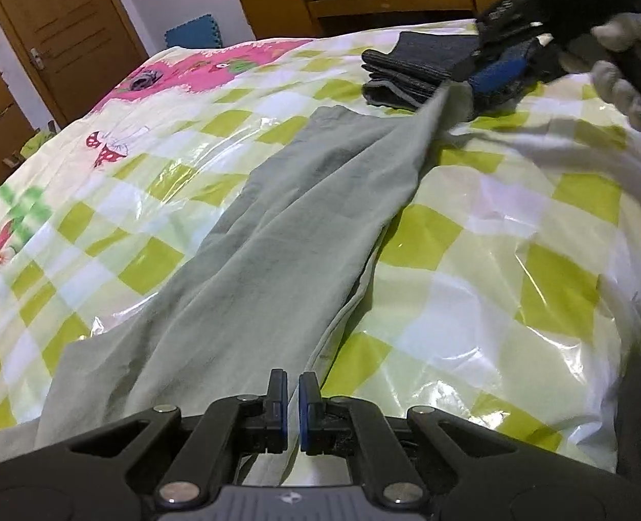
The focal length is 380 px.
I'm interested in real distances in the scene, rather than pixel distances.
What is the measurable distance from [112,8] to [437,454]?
3.20 m

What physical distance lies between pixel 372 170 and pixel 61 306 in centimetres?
32.7

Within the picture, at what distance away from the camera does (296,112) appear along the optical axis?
0.46m

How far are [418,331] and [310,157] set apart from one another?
0.20 m

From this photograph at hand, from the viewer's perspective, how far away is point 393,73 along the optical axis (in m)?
0.41

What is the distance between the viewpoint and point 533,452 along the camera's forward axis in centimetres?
6.5

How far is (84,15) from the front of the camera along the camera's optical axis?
1925mm

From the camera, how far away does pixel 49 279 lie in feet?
1.23

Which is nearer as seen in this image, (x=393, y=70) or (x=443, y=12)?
(x=393, y=70)

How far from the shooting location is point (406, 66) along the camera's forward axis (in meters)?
0.40

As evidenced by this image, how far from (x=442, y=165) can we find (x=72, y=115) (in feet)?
9.10

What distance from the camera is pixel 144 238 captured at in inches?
14.32

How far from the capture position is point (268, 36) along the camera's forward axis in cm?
143.7

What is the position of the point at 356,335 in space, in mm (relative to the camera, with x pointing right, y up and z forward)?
(22, -45, 227)

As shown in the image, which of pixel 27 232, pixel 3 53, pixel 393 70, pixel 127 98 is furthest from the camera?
pixel 3 53

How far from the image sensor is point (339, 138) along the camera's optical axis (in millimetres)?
363

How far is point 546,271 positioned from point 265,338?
7.00 inches

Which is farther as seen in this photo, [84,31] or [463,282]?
[84,31]

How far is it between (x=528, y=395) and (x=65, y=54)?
9.791 feet

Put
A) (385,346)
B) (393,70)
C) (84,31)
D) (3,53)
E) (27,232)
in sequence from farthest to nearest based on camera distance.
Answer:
(84,31), (3,53), (27,232), (393,70), (385,346)

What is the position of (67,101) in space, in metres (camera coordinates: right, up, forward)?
(-1.736, 1.163, 2.083)

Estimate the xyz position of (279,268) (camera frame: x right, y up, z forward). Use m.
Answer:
(-0.028, -0.006, 0.261)

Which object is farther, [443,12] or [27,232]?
[443,12]
